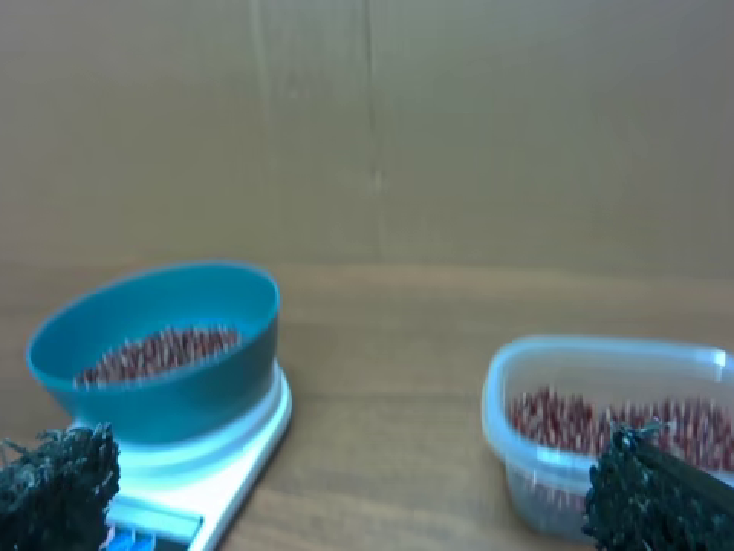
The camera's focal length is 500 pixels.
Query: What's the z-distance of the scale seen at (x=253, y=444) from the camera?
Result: About 13.2 inches
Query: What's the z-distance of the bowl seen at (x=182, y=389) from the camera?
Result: About 11.2 inches
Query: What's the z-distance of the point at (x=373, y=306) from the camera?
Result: About 21.6 inches
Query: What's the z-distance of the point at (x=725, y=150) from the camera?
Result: About 19.8 inches
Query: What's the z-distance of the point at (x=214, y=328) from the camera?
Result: About 16.5 inches
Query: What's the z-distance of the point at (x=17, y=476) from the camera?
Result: About 2.7 inches
